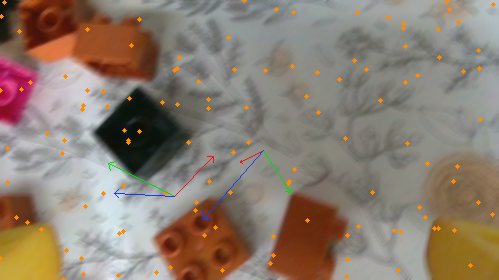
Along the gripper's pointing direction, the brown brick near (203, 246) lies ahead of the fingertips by 2 inches.
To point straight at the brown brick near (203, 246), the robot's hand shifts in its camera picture down.
